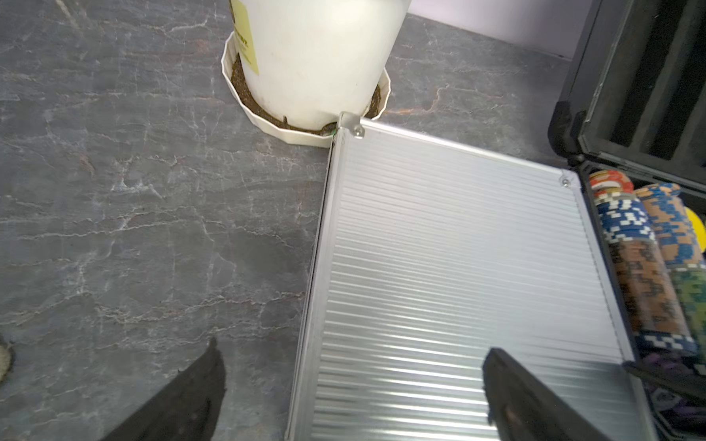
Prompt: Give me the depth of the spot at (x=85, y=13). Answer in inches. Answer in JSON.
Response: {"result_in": 9.9}

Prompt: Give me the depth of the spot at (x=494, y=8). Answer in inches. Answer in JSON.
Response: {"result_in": 15.7}

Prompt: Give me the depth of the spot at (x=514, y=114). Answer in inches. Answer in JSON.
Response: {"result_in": 13.6}

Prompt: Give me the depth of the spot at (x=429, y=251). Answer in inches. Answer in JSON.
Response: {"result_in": 6.6}

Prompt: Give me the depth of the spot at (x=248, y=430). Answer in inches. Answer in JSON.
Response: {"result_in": 6.5}

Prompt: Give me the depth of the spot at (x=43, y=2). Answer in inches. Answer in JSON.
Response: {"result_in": 9.6}

